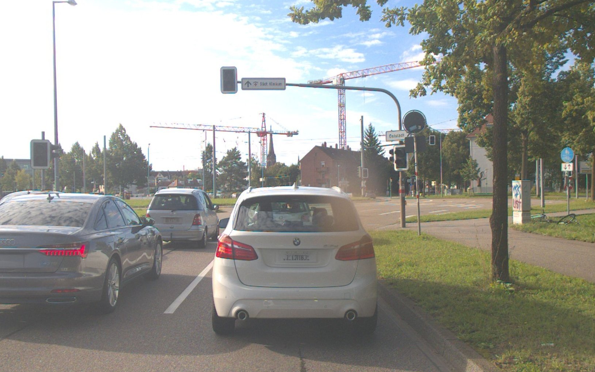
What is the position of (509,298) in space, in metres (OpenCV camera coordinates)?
(2.64, 1.33, 7.41)

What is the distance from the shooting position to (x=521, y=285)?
806 centimetres

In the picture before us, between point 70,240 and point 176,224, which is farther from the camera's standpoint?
point 176,224

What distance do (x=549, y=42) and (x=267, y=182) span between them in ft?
21.0

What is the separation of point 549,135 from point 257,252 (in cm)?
3119

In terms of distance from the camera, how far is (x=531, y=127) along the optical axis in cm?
3419

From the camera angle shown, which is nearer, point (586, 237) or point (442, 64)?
point (442, 64)

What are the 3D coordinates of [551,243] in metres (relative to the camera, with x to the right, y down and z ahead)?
(6.09, 1.30, 14.28)

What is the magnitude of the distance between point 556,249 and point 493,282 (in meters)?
5.61

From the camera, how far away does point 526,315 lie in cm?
629

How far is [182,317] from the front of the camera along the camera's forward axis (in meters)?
7.28

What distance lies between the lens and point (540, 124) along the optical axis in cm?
3321

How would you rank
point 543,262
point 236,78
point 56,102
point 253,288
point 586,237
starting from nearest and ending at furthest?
point 253,288, point 543,262, point 586,237, point 236,78, point 56,102

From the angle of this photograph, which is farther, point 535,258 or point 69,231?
point 535,258

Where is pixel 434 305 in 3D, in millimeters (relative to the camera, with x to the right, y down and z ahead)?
(1618, 1347, 7038)

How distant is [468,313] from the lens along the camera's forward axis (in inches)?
253

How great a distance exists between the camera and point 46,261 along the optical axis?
21.3 ft

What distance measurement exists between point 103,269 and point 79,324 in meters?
0.66

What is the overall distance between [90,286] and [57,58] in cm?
2248

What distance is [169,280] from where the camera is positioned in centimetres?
1012

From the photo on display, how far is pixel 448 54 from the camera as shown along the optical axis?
1002 centimetres

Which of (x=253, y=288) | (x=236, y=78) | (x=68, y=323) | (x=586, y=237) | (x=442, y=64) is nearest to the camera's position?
(x=253, y=288)

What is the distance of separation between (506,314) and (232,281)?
3015mm
